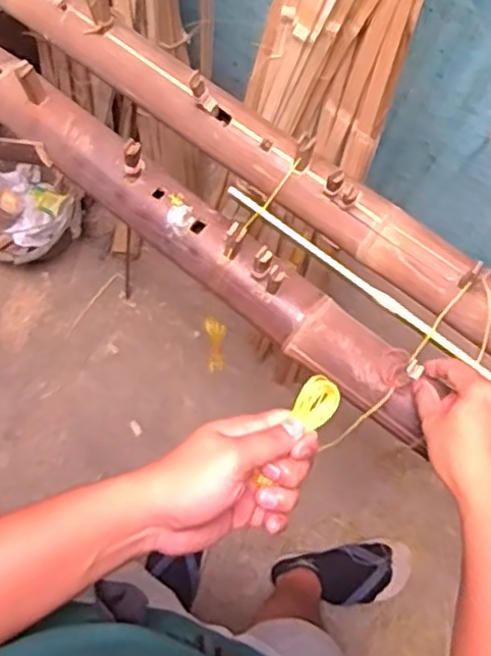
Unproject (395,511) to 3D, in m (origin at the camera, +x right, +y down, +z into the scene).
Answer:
(0.302, 0.355, 1.439)

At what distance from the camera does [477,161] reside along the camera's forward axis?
108.8 cm

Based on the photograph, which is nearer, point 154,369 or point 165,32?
point 165,32

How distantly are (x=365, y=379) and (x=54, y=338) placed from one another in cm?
103.1

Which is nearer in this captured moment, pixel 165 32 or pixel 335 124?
pixel 335 124

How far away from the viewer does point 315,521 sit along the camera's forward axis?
1.466 meters

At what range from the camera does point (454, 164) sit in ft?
3.759

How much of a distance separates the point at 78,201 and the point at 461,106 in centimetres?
82.6

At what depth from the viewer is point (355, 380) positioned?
64.7 centimetres

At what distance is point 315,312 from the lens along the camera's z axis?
0.649m

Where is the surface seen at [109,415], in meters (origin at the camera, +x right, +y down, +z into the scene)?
(-0.293, 0.177, 1.504)

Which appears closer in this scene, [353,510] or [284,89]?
[284,89]

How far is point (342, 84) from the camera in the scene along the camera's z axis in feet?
2.681

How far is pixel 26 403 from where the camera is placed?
4.915ft

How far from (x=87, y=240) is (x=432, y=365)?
1117mm

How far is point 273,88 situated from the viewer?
851mm

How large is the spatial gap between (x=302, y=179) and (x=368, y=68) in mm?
201

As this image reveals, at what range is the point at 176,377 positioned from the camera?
1.505m

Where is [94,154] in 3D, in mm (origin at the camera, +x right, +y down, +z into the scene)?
(-158, -183, 686)

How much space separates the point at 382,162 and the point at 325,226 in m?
0.709

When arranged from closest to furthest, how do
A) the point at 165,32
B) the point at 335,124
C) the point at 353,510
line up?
1. the point at 335,124
2. the point at 165,32
3. the point at 353,510

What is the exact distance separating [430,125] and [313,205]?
53.9 centimetres

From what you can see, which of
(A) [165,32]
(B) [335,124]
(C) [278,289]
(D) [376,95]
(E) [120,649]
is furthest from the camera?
(A) [165,32]
